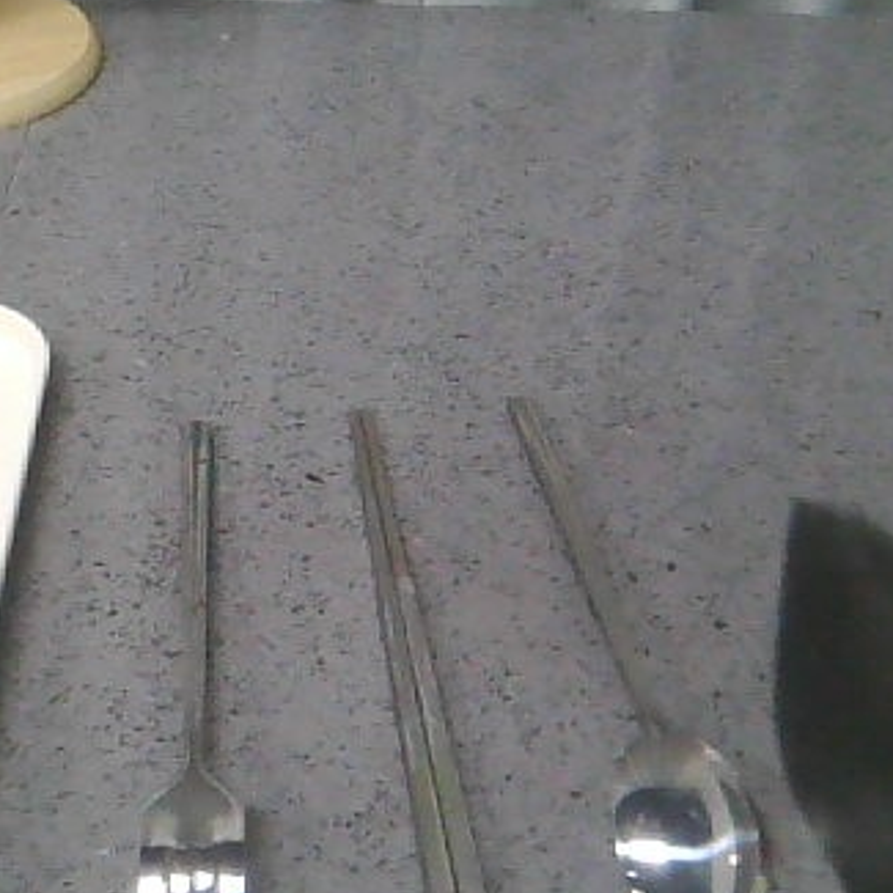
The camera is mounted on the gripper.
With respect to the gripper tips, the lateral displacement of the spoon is 78 mm to the right.
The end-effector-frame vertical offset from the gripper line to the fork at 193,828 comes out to 156 mm down.
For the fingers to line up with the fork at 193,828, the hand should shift 38 mm to the left.
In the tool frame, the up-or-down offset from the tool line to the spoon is 167 mm down.
